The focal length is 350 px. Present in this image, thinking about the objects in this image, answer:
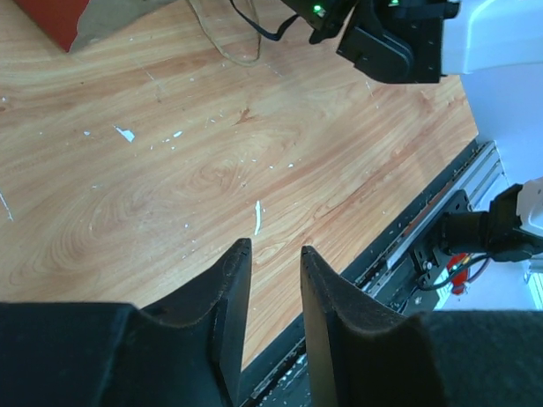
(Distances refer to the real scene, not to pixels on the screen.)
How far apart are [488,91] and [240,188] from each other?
0.616 meters

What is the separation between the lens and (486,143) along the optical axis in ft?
2.402

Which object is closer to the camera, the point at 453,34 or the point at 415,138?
the point at 453,34

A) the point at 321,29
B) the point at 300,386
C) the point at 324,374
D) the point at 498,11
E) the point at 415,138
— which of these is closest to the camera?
the point at 324,374

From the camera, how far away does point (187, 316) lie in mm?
67

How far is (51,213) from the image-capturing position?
235 millimetres

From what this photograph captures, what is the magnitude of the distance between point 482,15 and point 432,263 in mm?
363

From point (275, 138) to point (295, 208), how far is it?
0.250 ft

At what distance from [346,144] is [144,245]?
0.272 metres

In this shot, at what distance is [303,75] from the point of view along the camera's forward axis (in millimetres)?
396

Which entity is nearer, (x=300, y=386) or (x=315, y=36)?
(x=315, y=36)

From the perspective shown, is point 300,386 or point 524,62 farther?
point 300,386

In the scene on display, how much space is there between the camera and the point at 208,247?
0.993 feet

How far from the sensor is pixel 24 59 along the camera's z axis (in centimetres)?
23.5

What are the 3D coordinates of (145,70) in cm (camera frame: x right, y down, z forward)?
(-10.4, -11.1, 28.5)

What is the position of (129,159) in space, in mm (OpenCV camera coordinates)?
(-111, -34, 270)

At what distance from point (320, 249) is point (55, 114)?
27.5cm

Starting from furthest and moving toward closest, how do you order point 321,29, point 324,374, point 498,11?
point 321,29
point 498,11
point 324,374

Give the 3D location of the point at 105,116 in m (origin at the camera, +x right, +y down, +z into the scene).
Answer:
(-0.127, -0.066, 0.263)

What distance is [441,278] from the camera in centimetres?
51.9

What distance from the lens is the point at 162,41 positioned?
11.68 inches

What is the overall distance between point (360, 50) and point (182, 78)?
0.153 m

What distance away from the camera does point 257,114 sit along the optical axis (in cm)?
35.0
